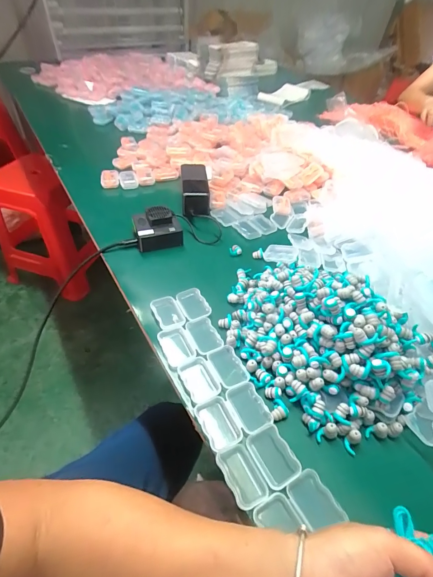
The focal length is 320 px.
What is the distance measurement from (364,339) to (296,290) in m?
0.10

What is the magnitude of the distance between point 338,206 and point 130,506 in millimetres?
589

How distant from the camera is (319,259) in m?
0.55

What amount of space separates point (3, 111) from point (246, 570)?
2.71 metres

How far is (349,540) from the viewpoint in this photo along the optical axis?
0.709 feet

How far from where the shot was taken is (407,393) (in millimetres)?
364

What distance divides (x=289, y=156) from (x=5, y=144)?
2.19m

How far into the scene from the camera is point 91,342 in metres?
1.35

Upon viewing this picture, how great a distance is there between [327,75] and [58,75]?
186.9 centimetres

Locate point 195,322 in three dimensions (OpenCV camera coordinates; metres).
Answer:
(-0.029, 0.048, 0.445)

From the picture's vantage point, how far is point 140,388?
1.14 m

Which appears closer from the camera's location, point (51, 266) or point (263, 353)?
point (263, 353)

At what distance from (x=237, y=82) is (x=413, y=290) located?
3.314 feet

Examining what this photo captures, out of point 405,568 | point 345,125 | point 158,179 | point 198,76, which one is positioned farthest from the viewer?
point 198,76

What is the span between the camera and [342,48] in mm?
2144

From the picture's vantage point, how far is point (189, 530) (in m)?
0.23

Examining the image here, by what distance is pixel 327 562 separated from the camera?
8.19 inches

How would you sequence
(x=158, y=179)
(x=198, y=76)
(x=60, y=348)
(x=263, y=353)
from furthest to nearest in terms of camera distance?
(x=60, y=348), (x=198, y=76), (x=158, y=179), (x=263, y=353)

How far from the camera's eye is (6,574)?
0.21 metres

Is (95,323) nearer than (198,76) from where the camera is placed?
No

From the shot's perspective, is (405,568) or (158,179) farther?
(158,179)

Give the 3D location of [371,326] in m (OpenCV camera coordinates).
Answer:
(0.170, 0.042, 0.349)

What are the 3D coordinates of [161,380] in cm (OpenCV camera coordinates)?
(-19.8, 33.1, 114.1)
